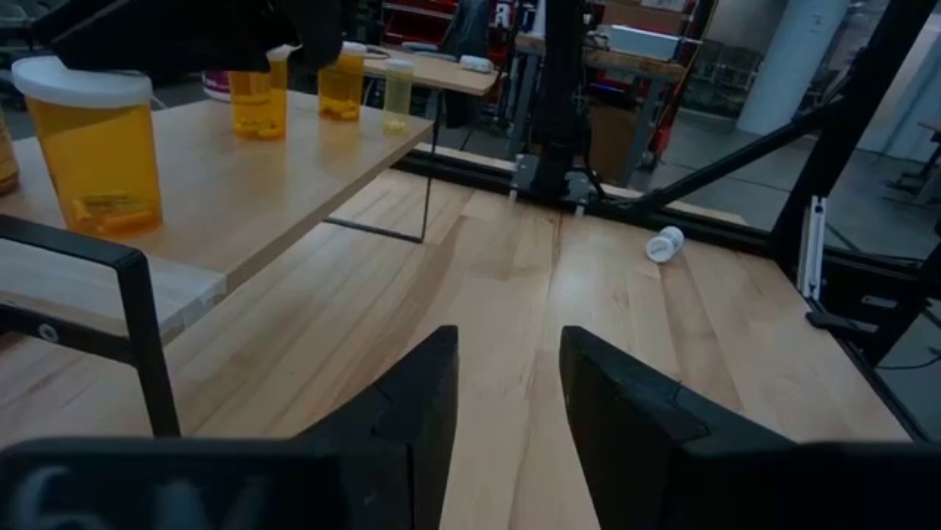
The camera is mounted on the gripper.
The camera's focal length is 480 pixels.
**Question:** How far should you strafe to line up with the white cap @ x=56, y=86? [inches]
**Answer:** left by 6.7 inches

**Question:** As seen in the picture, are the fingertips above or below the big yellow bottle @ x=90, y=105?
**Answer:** below

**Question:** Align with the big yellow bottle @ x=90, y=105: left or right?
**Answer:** left

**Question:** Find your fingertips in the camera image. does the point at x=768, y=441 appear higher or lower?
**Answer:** lower

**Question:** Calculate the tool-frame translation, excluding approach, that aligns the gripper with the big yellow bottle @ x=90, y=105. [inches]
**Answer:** left by 6.4 inches / up by 2.1 inches

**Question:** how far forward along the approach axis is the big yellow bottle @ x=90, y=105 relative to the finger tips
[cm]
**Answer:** 10.0 centimetres

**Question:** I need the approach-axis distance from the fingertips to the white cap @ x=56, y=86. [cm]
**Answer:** 9.7 centimetres

